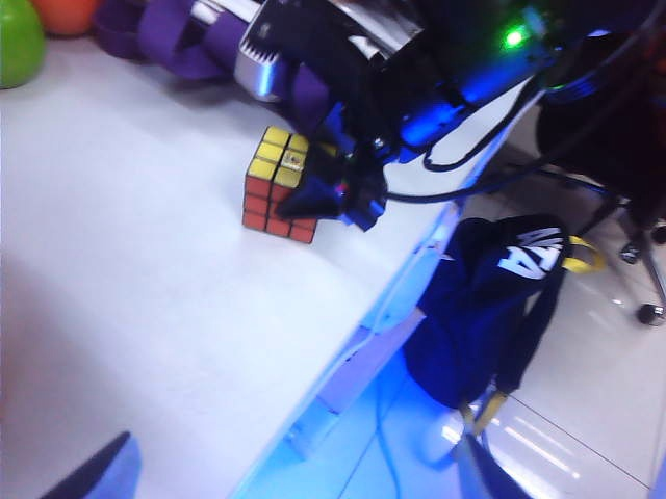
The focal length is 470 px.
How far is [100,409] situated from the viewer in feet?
0.927

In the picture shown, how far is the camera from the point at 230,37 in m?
0.411

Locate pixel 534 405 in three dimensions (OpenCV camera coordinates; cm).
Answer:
(49.4, 39.9, 121.8)

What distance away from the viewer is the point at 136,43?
0.437 meters

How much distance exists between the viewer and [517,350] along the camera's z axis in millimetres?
921

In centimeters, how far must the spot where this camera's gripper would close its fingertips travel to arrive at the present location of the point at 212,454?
21.5

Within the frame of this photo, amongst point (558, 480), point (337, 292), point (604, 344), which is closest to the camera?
point (337, 292)

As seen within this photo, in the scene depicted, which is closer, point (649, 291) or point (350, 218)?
point (350, 218)

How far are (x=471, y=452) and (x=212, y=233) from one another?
30.9 cm

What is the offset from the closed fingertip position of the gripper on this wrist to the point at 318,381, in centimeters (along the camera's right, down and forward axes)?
(-0.6, 5.2, 22.9)

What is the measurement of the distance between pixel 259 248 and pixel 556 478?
109.6 centimetres

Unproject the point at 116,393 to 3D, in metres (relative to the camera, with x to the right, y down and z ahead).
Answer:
(-0.137, 0.087, 0.289)

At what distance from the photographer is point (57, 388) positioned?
0.284 m

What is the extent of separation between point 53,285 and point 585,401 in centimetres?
131.6

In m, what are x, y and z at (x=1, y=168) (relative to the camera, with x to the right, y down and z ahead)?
(-0.259, -0.062, 0.360)

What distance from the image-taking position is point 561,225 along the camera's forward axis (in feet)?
3.079

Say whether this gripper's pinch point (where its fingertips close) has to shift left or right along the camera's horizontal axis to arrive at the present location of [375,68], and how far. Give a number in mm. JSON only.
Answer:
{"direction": "right", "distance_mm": 31}

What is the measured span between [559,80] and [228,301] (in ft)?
0.829

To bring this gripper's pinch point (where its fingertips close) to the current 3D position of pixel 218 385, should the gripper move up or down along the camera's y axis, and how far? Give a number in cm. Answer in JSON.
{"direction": "down", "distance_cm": 4.9}

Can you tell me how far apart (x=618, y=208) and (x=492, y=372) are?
94.3 centimetres

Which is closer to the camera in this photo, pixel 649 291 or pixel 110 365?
pixel 110 365

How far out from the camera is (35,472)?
0.846 ft

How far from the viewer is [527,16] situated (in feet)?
0.759

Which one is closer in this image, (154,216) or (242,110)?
(154,216)

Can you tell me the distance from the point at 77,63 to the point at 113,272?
234 millimetres

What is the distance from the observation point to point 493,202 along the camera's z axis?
60.97 inches

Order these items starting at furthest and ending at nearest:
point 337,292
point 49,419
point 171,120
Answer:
point 171,120
point 337,292
point 49,419
